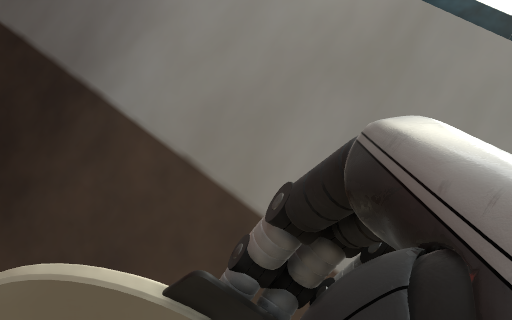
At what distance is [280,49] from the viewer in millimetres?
576

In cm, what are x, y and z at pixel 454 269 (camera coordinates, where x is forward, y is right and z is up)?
(9.7, 4.0, -2.2)

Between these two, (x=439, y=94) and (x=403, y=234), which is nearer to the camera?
(x=403, y=234)

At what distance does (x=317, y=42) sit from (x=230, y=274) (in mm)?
389

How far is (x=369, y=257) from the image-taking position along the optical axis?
0.779ft

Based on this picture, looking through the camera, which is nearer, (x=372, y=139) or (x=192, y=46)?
(x=372, y=139)

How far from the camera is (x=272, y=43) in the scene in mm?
581

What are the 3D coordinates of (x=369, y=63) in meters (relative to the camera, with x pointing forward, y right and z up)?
(0.540, 0.127, 0.108)

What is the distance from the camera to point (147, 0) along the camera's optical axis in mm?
652

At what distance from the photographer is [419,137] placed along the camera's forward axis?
13.7cm

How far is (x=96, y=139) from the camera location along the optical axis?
0.62 metres

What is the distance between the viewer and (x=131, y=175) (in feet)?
1.93

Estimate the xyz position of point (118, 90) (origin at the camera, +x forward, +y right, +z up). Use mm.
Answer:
(627, -179, 90)

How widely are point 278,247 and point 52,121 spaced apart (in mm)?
513

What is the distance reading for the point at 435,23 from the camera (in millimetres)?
531

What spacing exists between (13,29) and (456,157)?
2.428ft

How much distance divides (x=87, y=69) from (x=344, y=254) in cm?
51.9

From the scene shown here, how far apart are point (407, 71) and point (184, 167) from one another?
27.5 cm

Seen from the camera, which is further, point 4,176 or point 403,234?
point 4,176

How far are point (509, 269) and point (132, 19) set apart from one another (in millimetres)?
638

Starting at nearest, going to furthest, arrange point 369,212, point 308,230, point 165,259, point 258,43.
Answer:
1. point 369,212
2. point 308,230
3. point 165,259
4. point 258,43

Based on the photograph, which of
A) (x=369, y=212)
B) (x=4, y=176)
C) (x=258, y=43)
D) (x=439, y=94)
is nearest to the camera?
(x=369, y=212)

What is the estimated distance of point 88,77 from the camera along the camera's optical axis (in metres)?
0.65
